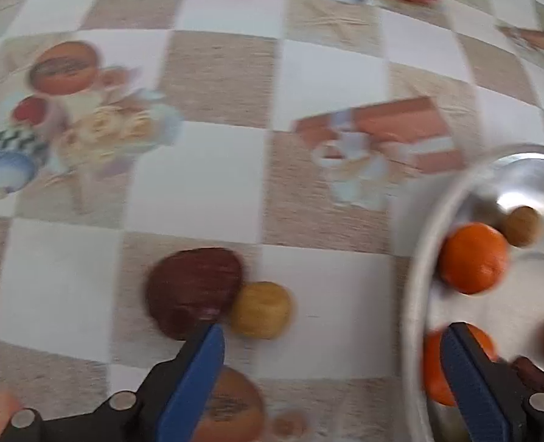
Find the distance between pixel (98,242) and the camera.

Pixel (98,242) sits about 16.2 cm away.

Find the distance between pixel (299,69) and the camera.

Pixel (299,69) sits about 20.0 cm away.

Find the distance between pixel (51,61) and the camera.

Pixel (51,61) sits about 18.5 cm away.

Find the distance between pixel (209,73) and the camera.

Pixel (209,73) sits about 19.3 cm away.

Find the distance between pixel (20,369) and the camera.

Pixel (20,369) sits about 13.7 cm away.

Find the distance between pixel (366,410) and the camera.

Pixel (366,410) sits about 15.3 cm away.

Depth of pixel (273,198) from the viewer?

17.9 cm.

